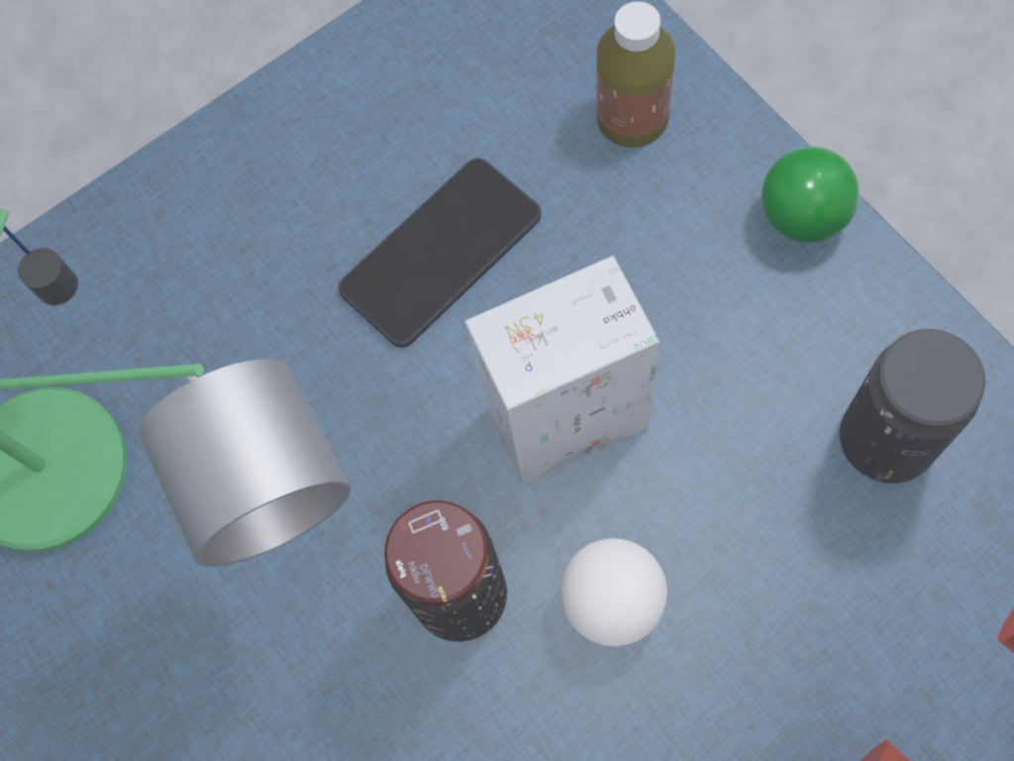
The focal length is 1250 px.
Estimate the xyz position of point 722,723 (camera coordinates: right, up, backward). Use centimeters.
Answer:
(13.6, -21.6, -79.1)

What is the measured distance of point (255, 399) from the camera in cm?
64.1

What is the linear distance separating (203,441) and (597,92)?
0.423 m

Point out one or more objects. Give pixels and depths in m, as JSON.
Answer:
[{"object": "phone", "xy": [439, 252], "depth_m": 0.908}, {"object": "ball", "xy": [810, 194], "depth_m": 0.843}]

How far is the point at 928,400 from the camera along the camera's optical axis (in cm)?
72.5

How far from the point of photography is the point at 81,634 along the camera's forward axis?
0.837m

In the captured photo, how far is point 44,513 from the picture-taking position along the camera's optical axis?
33.60 inches

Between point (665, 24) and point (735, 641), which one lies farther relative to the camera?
point (665, 24)

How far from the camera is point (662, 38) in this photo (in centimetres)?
85.3

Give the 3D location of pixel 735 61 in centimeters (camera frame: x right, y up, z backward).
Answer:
(32.9, 45.9, -180.8)

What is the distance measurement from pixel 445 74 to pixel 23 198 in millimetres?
1062

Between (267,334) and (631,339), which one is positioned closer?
(631,339)

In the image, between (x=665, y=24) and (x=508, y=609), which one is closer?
(x=508, y=609)

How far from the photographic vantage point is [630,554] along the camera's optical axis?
0.772 metres

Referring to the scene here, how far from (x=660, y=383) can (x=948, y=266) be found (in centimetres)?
95.4

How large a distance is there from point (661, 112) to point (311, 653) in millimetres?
451

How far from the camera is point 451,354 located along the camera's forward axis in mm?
889

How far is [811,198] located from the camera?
84.4 cm
